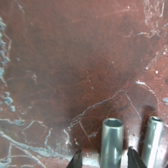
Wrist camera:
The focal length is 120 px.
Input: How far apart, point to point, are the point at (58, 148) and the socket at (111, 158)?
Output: 4.7cm.
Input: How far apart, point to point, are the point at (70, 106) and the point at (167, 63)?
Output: 8.5cm.
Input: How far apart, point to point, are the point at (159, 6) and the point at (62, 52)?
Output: 7.9cm.
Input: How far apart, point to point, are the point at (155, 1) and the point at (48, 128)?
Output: 12.4cm.
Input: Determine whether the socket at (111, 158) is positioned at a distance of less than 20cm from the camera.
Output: Yep.
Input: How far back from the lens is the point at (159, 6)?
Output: 7.9cm.
